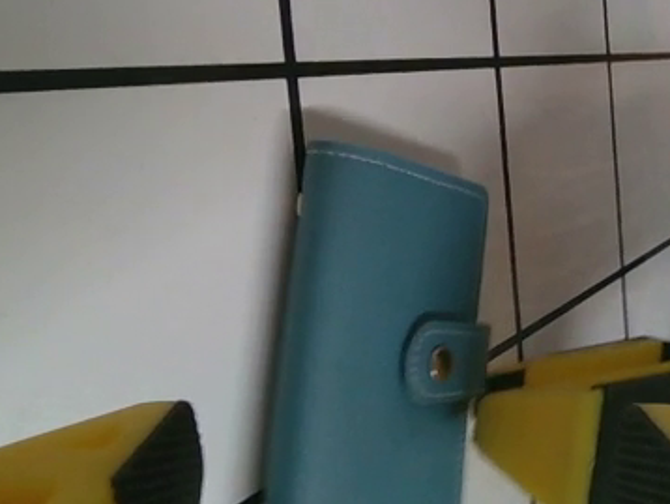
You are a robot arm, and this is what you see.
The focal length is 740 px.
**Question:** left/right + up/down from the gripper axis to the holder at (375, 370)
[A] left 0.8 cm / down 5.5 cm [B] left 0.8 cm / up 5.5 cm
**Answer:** [A] left 0.8 cm / down 5.5 cm

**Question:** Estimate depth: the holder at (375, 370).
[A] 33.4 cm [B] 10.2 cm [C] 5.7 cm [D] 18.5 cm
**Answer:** [D] 18.5 cm

